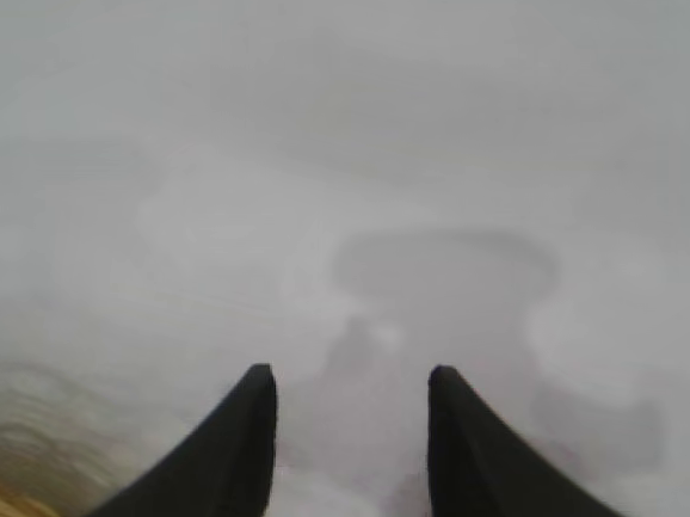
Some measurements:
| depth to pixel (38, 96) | 26.0 cm |
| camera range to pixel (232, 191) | 24.1 cm |
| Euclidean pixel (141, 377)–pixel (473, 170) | 15.1 cm |
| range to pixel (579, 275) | 21.4 cm |
